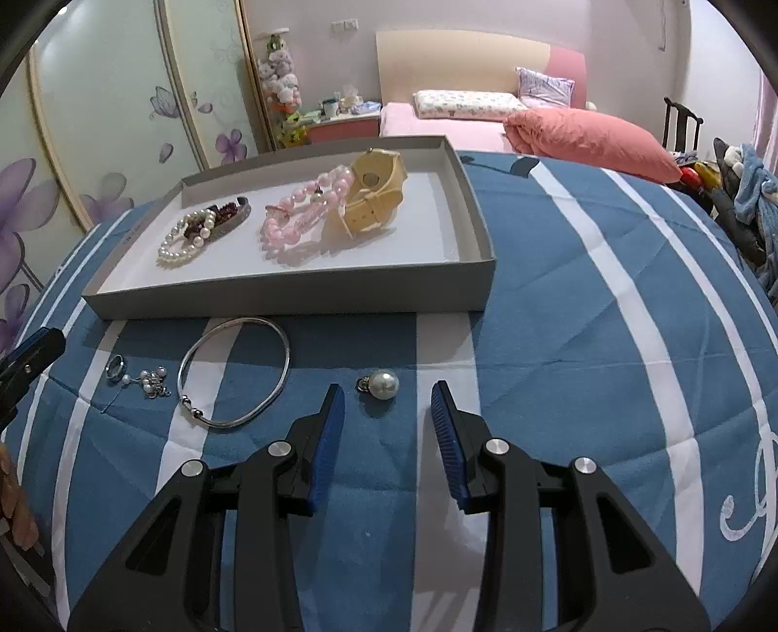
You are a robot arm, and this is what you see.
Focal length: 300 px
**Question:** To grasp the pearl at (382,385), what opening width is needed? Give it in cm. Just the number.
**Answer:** 1.3

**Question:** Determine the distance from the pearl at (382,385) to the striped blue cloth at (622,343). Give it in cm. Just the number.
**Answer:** 13.7

